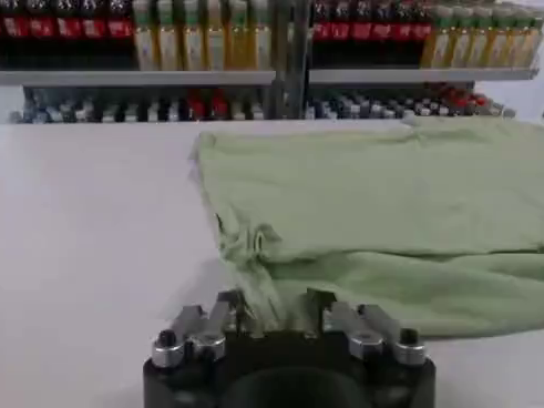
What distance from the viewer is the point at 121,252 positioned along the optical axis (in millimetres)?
267

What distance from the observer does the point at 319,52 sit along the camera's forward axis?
4.062 ft

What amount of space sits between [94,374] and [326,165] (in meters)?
0.309

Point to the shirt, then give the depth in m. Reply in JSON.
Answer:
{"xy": [409, 212], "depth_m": 0.342}

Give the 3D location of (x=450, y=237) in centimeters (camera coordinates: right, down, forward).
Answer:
(14.8, 2.8, 31.0)

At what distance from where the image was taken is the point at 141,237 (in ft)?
0.931

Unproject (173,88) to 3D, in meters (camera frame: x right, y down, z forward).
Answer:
(-0.366, -0.428, 1.340)

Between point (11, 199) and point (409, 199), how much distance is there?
0.373m

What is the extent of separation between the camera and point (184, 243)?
0.925ft

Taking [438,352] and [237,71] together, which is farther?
[237,71]

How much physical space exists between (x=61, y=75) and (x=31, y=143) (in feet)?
2.540

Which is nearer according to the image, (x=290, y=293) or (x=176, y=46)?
(x=290, y=293)

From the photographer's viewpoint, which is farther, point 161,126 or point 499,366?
point 161,126

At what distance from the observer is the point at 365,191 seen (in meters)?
0.371

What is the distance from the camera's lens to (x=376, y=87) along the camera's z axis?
153.6cm

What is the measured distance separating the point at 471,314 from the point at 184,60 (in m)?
1.127

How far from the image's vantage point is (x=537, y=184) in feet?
1.348

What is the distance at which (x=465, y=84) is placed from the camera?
1.624 m
